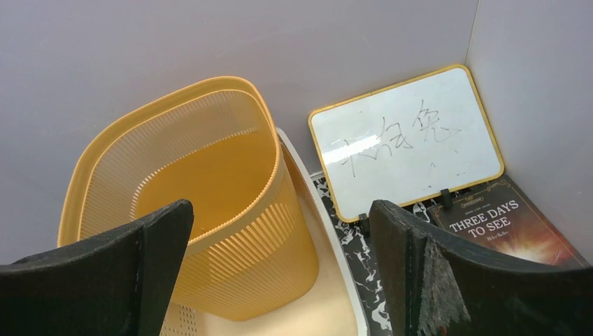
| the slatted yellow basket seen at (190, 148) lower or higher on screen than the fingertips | Higher. |
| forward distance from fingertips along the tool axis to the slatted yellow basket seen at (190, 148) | 256 mm. |
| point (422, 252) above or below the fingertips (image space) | Below. |
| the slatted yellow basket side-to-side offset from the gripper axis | Left by 156 mm. |
